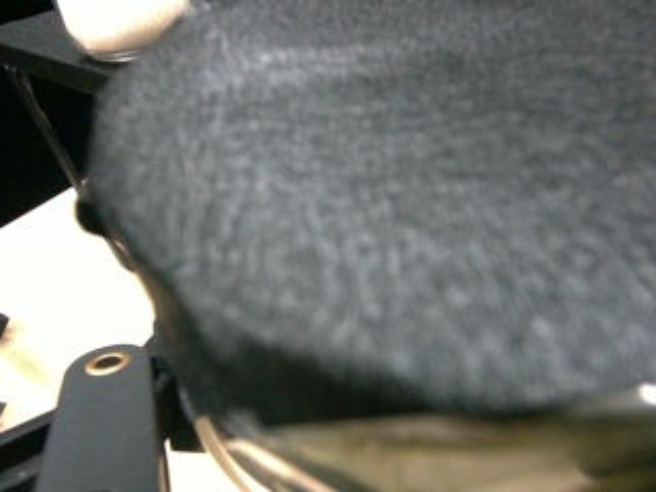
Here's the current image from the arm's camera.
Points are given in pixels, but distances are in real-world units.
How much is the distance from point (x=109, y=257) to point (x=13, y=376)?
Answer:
About 13.5 centimeters.
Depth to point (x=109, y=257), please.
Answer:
The camera is 46.1 centimeters from point (x=109, y=257).
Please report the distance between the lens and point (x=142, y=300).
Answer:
Estimated at 41.2 centimeters.
